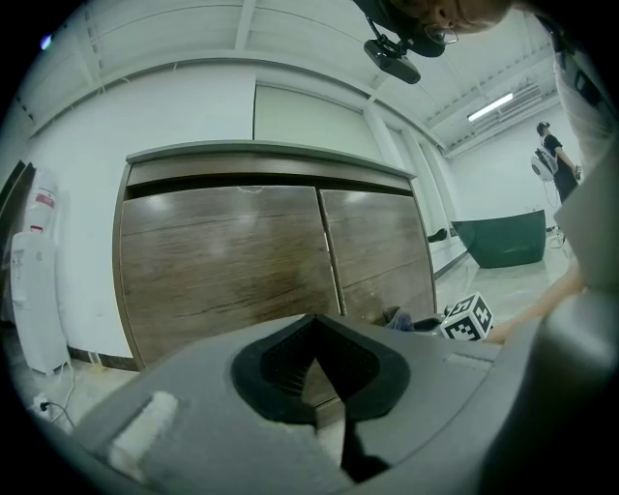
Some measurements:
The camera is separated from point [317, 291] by 25.0 cm.
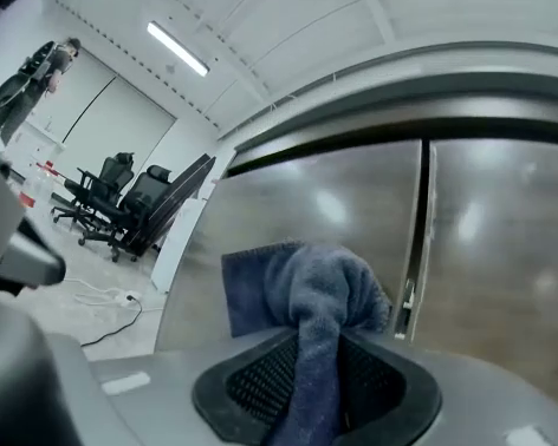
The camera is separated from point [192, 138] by 333.9 cm.
